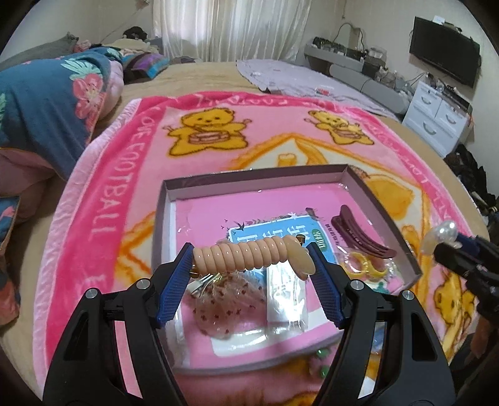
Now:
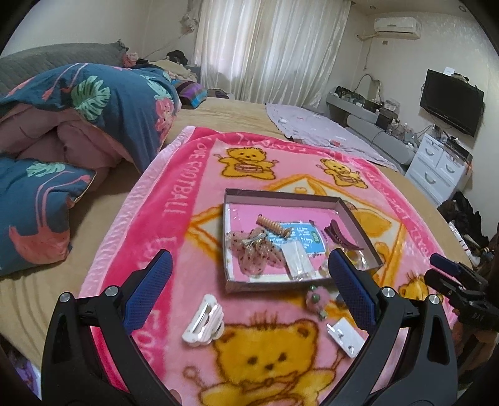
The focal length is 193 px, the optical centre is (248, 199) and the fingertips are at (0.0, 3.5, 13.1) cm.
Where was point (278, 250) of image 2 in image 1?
[257, 287]
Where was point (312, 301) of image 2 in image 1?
[320, 373]
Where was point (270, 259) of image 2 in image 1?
[244, 304]
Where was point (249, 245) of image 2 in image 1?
[200, 292]
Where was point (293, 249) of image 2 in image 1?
[282, 278]
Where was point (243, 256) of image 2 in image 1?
[195, 309]
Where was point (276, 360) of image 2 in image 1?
out of view
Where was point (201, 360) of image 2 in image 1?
out of view
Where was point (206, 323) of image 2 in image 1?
out of view
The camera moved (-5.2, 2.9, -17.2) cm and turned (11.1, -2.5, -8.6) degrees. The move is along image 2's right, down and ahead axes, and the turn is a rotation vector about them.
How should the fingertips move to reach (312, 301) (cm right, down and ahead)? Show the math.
Same point in image 1: (320, 373)
Lens distortion: too large to triangulate
Estimated depth ≈ 24.1 cm
Right of the camera ≈ 9.2 cm
Down from the camera ≈ 14.8 cm
Offset = (right, down, depth) - fingertips = (9.2, 14.8, 24.1) - (0.0, 3.5, 13.1) = (9.2, 11.3, 11.0) cm
Between the fingers? no
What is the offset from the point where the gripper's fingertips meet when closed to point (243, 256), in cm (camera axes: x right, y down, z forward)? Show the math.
Same point in image 1: (195, 309)
Lens distortion: too large to triangulate
Estimated depth ≈ 30.2 cm
Right of the camera ≈ -0.9 cm
Down from the camera ≈ 9.3 cm
Offset = (right, down, depth) - fingertips = (-0.9, 9.3, 30.2) - (0.0, 3.5, 13.1) = (-0.9, 5.8, 17.1) cm
Between the fingers? no
